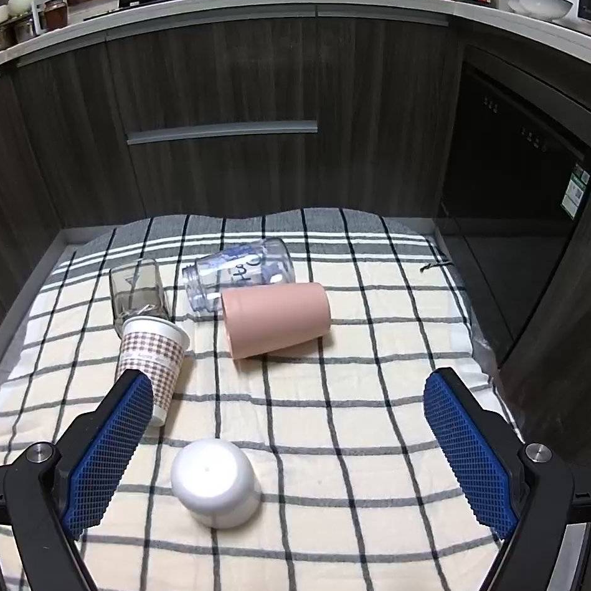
Q: Give an estimate of the overall length of the pink cup near (283, 314).
1. 20 millimetres 2. 109 millimetres 3. 62 millimetres 4. 35 millimetres
A: 2.
Q: What width must the gripper clear to close on the pink cup near (283, 314)?
1. 94 millimetres 2. 66 millimetres 3. 134 millimetres
A: 2.
Q: Camera-wise, the pink cup near (283, 314) or the cloth near (363, 545), which is closer?
1. the pink cup 2. the cloth
A: 2.
Q: Please compute the straight-line distance between the cloth near (363, 545) and the pink cup near (283, 314).
1. 234 millimetres 2. 128 millimetres
A: 1.
